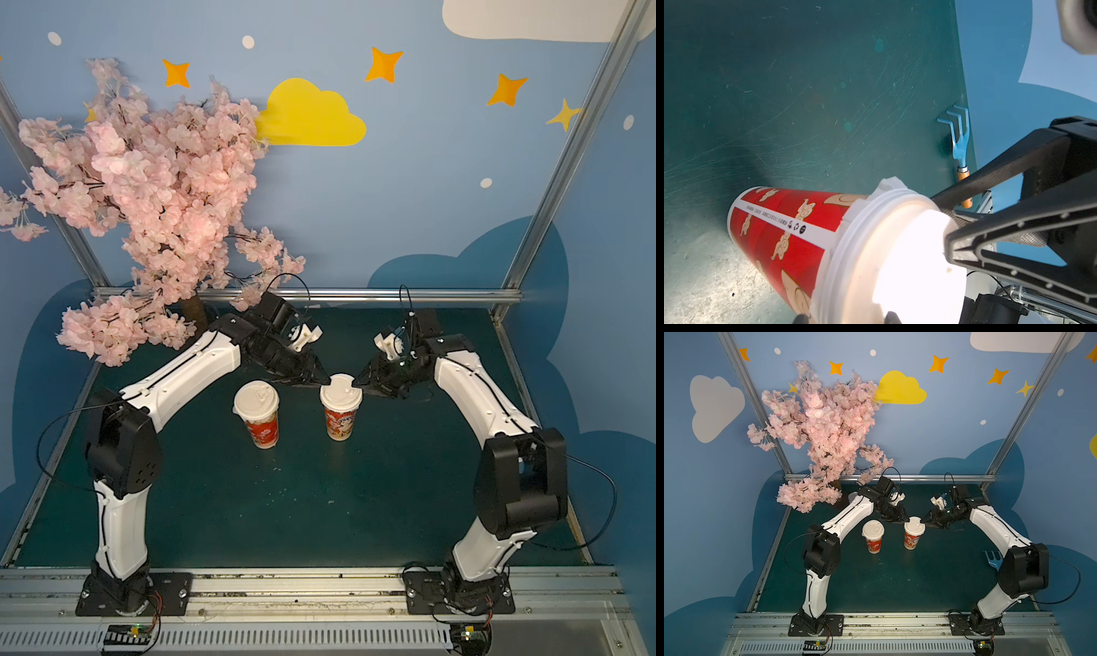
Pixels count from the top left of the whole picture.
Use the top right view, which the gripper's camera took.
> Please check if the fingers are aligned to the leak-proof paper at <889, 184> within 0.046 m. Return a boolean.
true
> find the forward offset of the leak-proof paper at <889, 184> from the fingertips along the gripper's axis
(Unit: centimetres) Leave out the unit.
4.3
